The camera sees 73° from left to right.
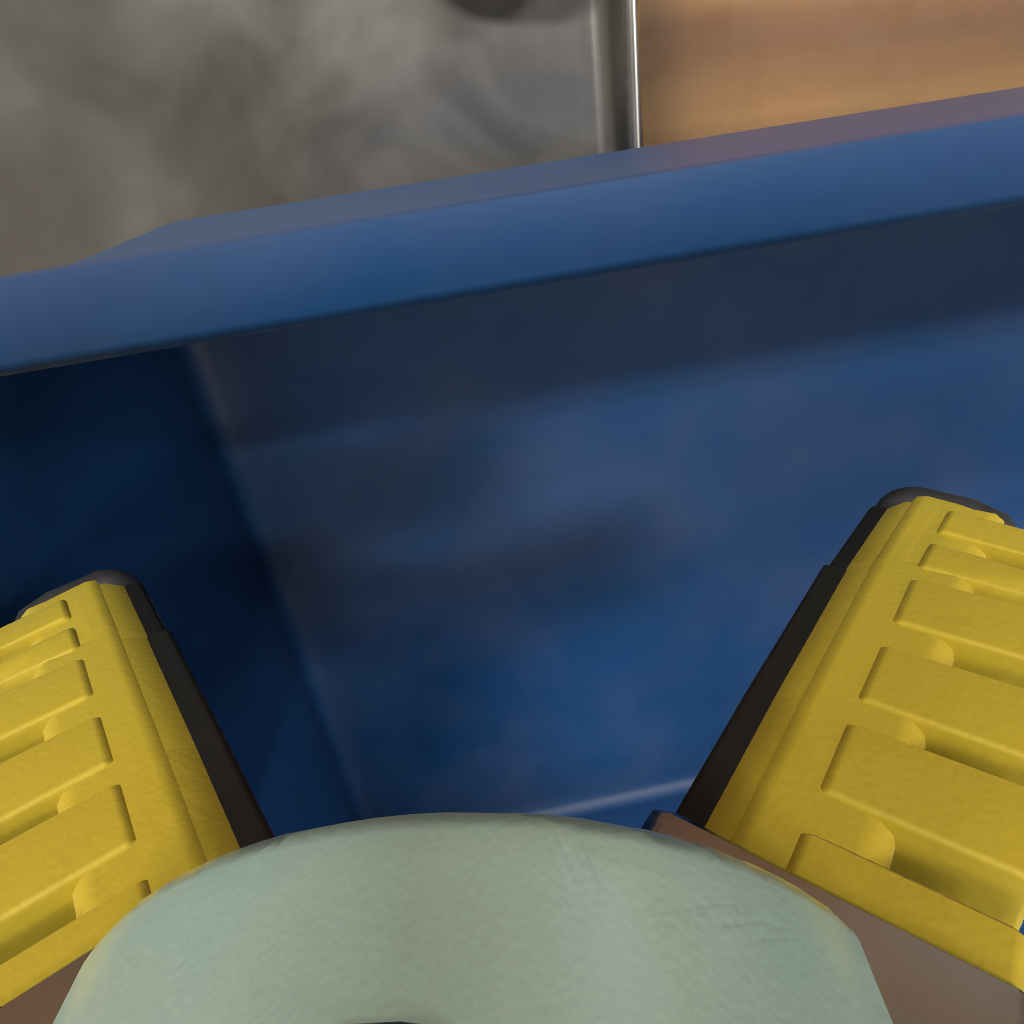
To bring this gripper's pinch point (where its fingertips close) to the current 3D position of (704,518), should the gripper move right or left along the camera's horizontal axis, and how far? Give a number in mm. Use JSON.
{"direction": "right", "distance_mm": 74}

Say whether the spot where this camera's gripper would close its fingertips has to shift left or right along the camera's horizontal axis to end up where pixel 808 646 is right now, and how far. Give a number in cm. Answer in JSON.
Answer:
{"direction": "right", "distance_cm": 3.5}

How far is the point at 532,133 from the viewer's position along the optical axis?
0.226 metres

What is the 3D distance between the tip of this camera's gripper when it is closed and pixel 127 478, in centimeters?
9.7

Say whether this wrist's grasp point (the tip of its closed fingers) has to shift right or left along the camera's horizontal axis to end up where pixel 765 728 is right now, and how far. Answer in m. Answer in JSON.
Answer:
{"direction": "right", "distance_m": 0.027}

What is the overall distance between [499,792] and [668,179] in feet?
0.947

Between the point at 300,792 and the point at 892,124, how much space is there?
0.833 feet

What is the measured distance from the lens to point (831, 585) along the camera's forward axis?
0.089 m

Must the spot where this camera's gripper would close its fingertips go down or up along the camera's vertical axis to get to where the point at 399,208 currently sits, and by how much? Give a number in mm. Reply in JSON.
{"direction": "up", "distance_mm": 76}

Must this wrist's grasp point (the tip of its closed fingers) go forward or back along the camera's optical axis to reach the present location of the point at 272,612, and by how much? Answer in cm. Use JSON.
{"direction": "forward", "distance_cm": 12.6}

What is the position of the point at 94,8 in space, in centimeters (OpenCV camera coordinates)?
(-12.7, -15.3, 21.0)

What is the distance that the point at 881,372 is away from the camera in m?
0.240

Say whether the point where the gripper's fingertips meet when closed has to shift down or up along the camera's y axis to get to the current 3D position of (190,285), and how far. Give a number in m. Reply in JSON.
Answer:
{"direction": "up", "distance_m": 0.043}

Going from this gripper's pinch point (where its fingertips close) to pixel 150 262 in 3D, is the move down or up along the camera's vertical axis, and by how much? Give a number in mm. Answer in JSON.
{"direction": "up", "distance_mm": 45}

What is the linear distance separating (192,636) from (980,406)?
272 mm

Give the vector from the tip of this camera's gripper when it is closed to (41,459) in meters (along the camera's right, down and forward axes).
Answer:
(-0.084, -0.025, 0.009)

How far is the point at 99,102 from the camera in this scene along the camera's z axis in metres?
0.223

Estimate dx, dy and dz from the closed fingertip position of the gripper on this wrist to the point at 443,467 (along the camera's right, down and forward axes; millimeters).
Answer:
(-22, -31, 117)

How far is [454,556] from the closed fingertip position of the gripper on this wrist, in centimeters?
13.6

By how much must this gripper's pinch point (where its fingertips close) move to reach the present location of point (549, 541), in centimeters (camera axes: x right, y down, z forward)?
(1.5, -0.5, 13.7)
